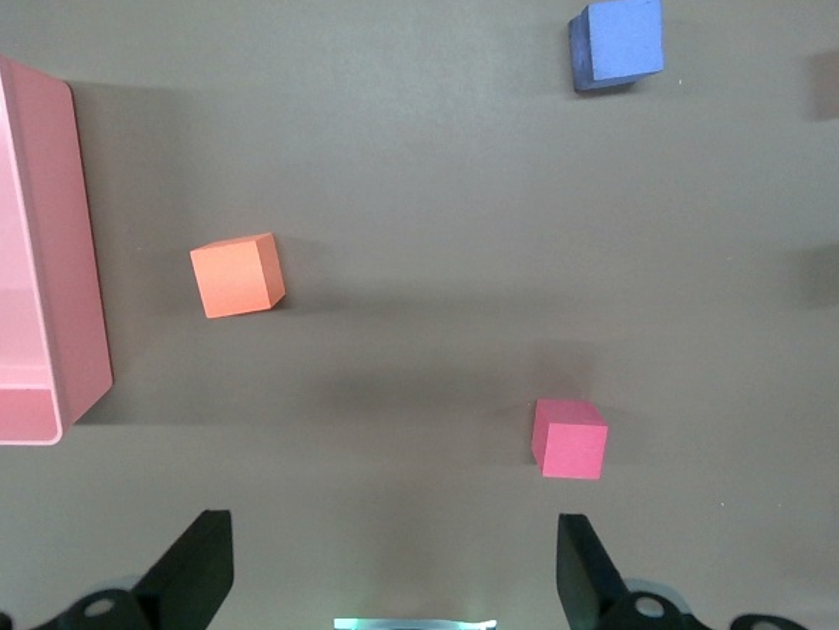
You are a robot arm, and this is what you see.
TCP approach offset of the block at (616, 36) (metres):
0.31
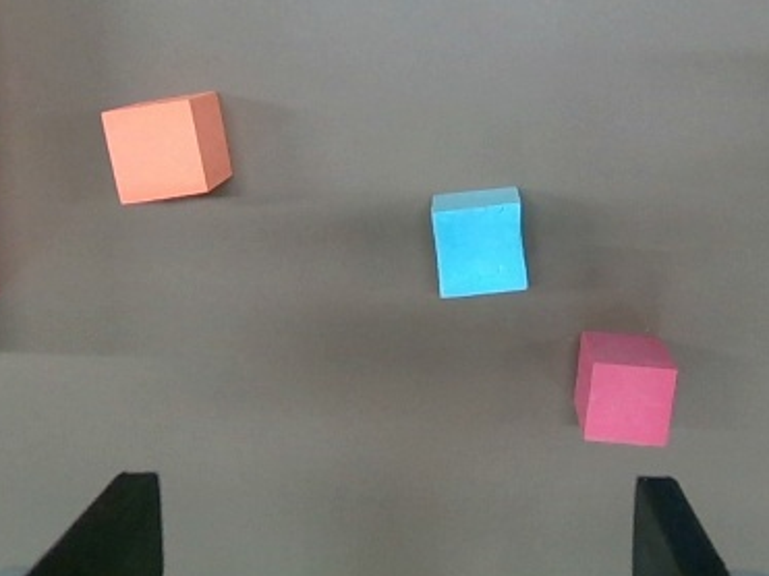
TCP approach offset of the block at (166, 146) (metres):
0.36
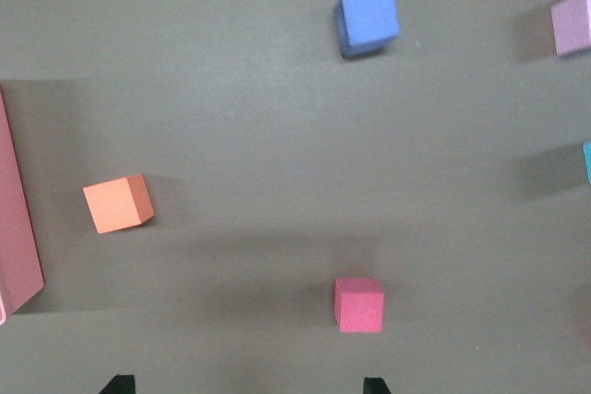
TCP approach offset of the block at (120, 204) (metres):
0.34
